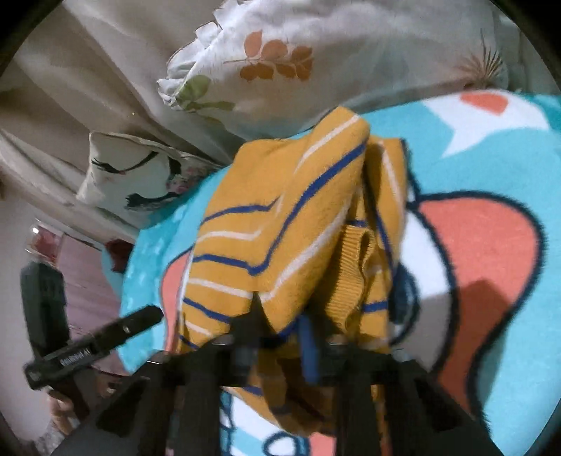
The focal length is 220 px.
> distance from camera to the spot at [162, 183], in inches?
I'd estimate 16.0 inches.
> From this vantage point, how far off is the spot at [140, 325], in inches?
6.0 inches.
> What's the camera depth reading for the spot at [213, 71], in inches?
Somewhere near 7.2 inches.
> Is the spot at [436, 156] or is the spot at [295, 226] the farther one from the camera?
I think the spot at [436, 156].
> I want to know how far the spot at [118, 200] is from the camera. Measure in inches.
Roughly 16.2 inches.
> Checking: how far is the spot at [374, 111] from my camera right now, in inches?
That's 7.7 inches.
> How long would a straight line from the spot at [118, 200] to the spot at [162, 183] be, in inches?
They're about 5.5 inches apart.
